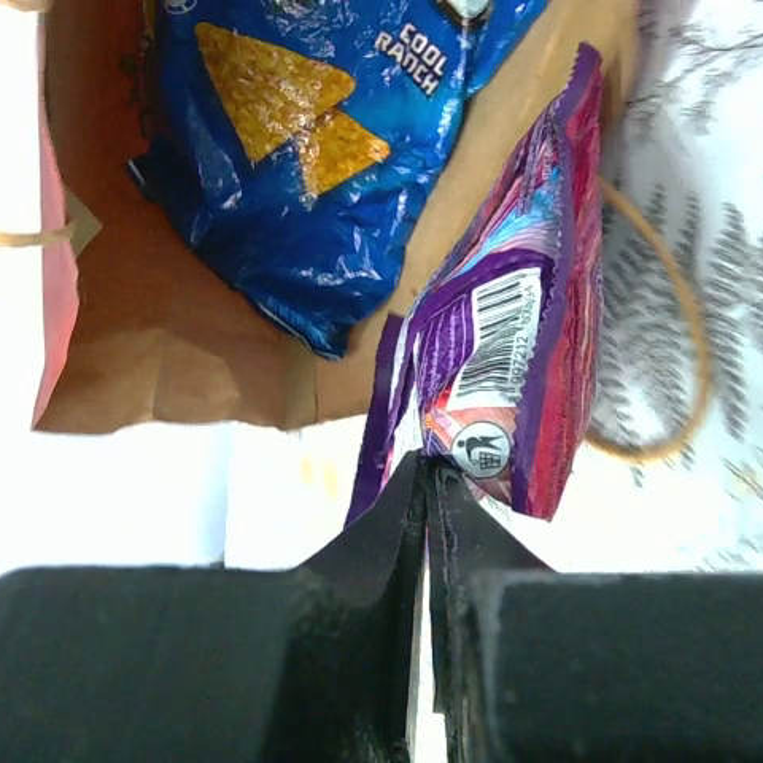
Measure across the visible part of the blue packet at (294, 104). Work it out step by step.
Physical span: about 15.2 cm
Edge pixels: (156, 31), (436, 179)
Apparent span = sqrt((436 - 156)^2 + (179 - 31)^2) = 317 px
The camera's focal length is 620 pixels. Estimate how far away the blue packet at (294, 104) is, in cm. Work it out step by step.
Depth = focal length * physical span / apparent span = 620 * 15.2 / 317 = 29.7 cm
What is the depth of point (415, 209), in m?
0.29
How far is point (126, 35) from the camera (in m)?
0.30
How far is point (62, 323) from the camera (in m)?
0.24
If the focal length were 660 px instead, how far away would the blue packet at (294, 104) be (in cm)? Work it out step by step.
Depth = focal length * physical span / apparent span = 660 * 15.2 / 317 = 31.6 cm
